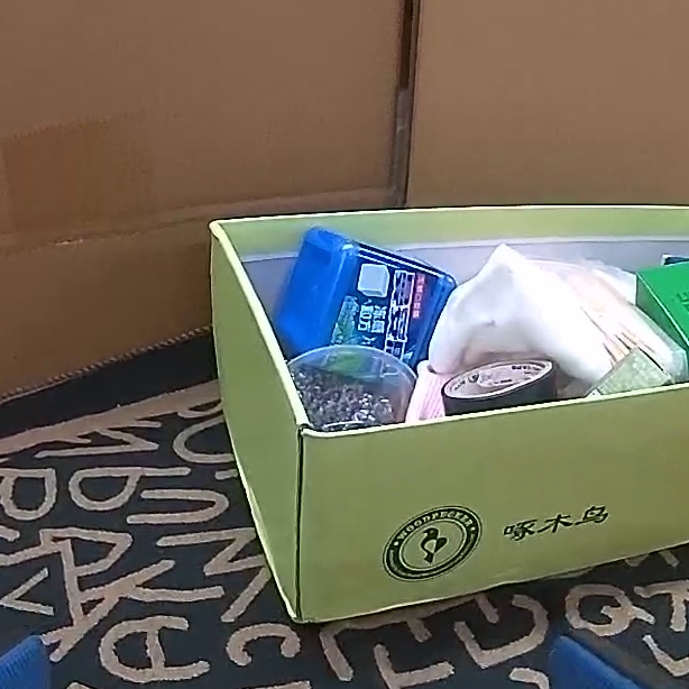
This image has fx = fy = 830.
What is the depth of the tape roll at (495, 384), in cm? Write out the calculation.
Physical span ≈ 4.6 cm
Opposite edges: (444, 393), (554, 377)
Span in pixels = √((554 − 444)² + (393 − 377)²) = 111 px
Distance = focal length × physical span ÷ span in pixels = 830 × 4.6 ÷ 111 = 34.4 cm
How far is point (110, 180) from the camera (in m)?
0.386
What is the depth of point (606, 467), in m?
0.309
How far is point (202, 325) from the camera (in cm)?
44.7
